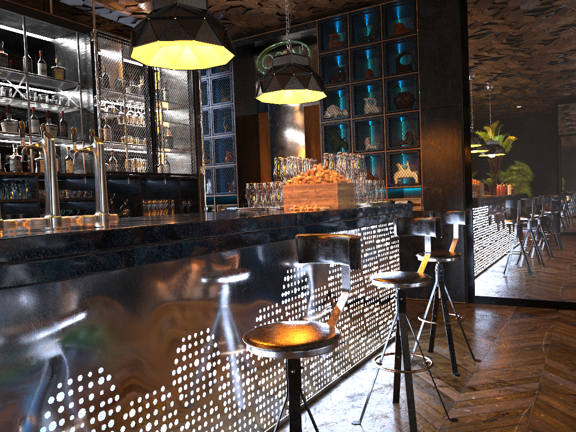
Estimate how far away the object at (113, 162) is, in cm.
564.4
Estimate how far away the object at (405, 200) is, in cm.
591.7
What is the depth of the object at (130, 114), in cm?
593.7
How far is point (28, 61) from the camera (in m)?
4.763
